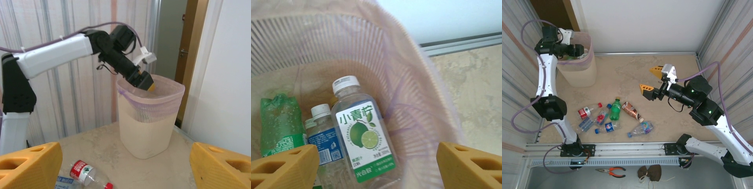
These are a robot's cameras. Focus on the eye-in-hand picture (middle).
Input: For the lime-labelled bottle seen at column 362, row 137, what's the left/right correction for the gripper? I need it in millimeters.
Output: 17 millimeters to the left to line up with the lime-labelled bottle seen at column 362, row 137.
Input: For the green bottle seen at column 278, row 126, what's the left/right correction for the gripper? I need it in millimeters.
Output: 136 millimeters to the left to line up with the green bottle seen at column 278, row 126.
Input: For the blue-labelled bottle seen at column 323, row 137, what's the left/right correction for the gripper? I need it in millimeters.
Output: 77 millimeters to the left to line up with the blue-labelled bottle seen at column 323, row 137.
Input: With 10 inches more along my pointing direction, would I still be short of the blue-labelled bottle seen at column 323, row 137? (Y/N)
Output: N
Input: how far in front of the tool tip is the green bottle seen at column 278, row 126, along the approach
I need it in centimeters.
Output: About 9.9 centimeters along the axis.
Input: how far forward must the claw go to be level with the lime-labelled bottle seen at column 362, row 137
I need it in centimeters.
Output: Looks like 8.4 centimeters.
